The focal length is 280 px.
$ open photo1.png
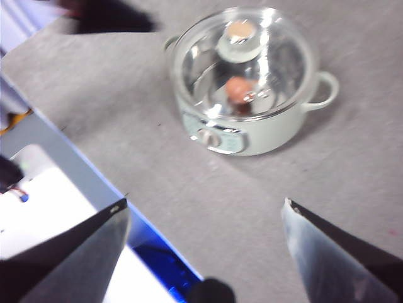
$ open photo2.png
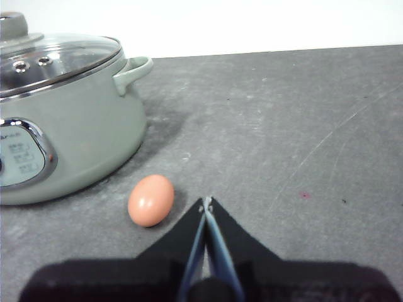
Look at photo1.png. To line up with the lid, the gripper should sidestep right.
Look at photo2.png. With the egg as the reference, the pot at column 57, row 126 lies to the left in the picture.
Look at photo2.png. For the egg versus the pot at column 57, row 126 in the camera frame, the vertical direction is down.
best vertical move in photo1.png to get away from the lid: down
